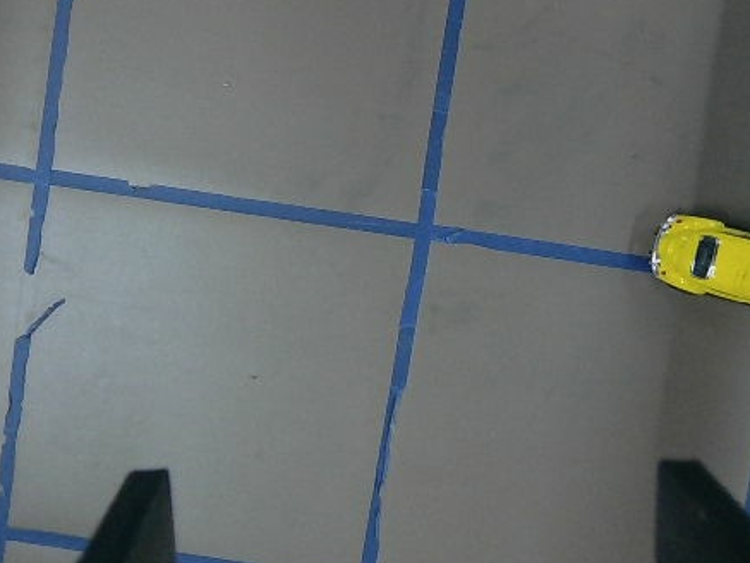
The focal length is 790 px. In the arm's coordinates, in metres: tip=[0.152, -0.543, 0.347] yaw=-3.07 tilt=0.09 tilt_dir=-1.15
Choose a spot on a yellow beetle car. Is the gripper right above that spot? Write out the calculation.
Yellow beetle car: pixel (699, 254)
Going straight down, the gripper lands at: (388, 278)
Gap right in the image: about 0.187 m
Gap up in the image: about 0.016 m
Image right, in the arm's axes = (cos(yaw), sin(yaw)) = (cos(-3.07), sin(-3.07)) = (-0.997, -0.072)
Image up, in the arm's axes = (-sin(yaw), cos(yaw)) = (0.072, -0.997)
Move = gap right * image right + gap up * image up = 0.187 * (-0.997, -0.072) + 0.016 * (0.072, -0.997) = (-0.185, -0.029) m
Target = tip + move = (0.152, -0.543) + (-0.185, -0.029) = (-0.033, -0.572) m
Length of the move = sqrt((-0.185)^2 + (-0.029)^2) = 0.187 m
Lined up (within 0.02 m)? 0.187 >= 0.02, so no
